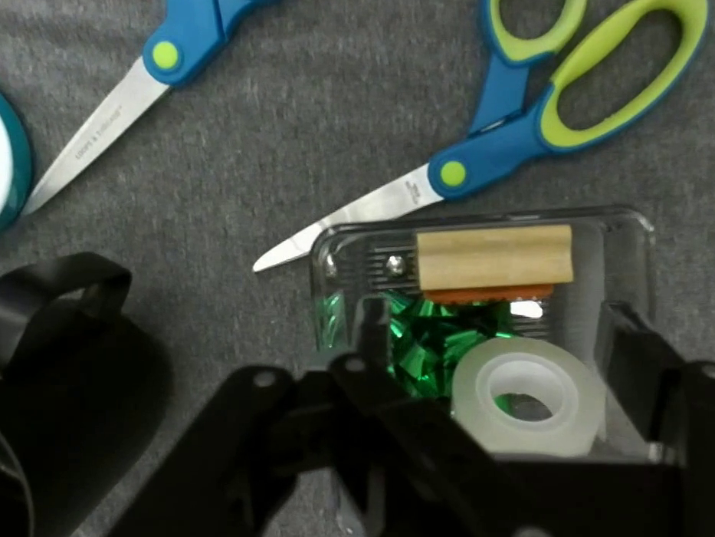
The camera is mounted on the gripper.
- farther of the scissors seen at [490, 157] and the orange strip seen at [487, 294]: the scissors
- est. distance the orange strip seen at [487, 294] to the shiny green bow seen at [416, 359]: 4.7 cm
- Euclidean distance the scissors seen at [490, 157] to the brown block seen at [493, 257]: 5.6 cm
- lens-to-shiny green bow seen at [416, 359] distance: 22.2 cm
